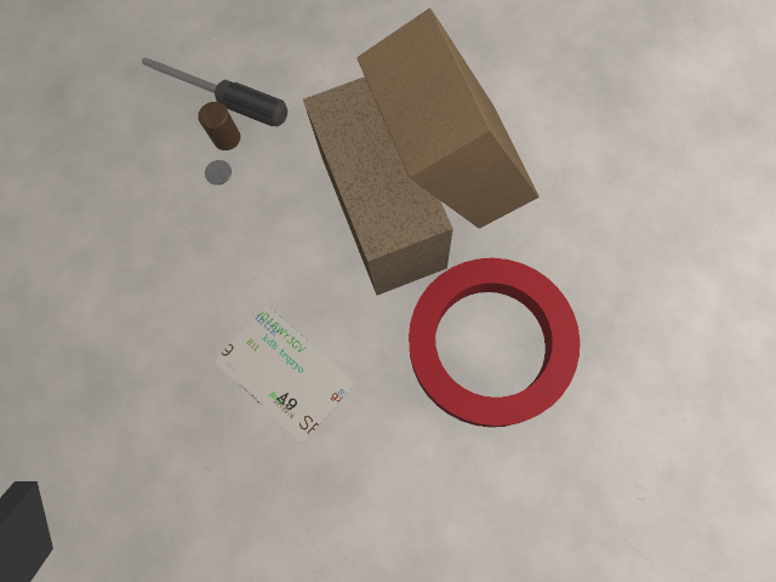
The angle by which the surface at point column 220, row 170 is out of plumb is 90°.
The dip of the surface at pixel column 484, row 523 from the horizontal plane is 0°.
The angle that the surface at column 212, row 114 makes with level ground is 0°.
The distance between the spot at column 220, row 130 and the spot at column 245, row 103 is 3 centimeters.
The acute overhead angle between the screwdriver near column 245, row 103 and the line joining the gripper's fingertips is 25°.
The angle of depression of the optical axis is 74°.
